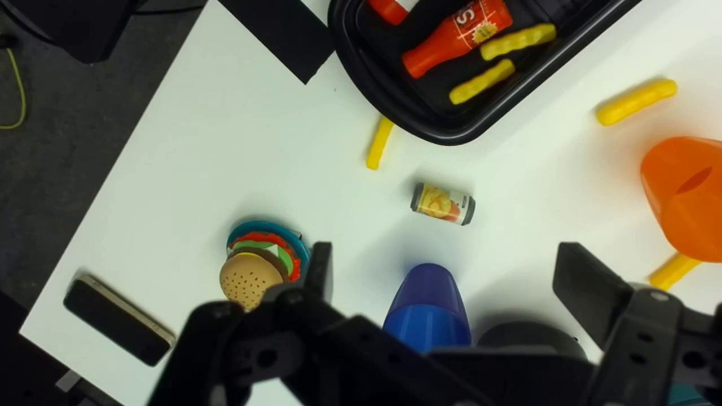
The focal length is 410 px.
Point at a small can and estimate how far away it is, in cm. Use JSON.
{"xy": [447, 204], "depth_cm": 36.3}
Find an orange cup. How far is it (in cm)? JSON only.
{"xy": [680, 170], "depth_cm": 28.6}
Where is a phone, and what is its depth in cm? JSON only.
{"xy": [91, 302], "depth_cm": 52.7}
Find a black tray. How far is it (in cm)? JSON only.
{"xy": [409, 100], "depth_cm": 33.1}
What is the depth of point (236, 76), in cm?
36.9
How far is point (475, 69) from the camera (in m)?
0.33
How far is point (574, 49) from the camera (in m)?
0.29
